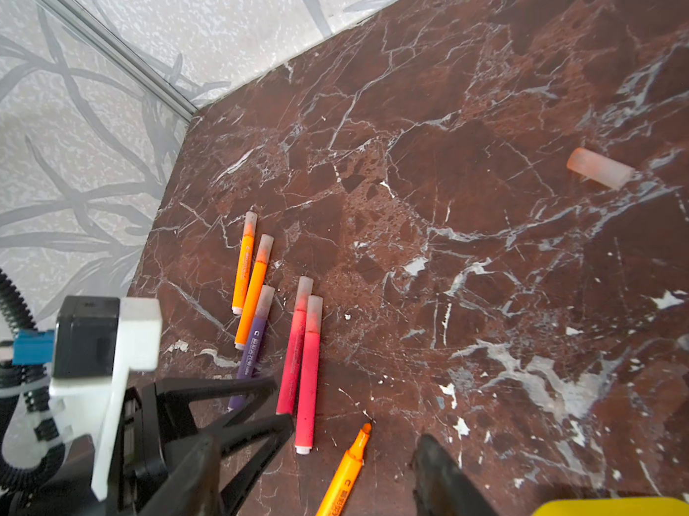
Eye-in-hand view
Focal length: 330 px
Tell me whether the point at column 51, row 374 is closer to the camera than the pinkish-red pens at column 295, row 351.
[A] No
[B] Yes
B
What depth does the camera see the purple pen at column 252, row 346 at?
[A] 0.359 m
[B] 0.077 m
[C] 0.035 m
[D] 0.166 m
A
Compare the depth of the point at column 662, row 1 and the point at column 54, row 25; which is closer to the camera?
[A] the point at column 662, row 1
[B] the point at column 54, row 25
A
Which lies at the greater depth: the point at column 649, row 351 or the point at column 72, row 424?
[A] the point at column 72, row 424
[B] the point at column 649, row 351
B
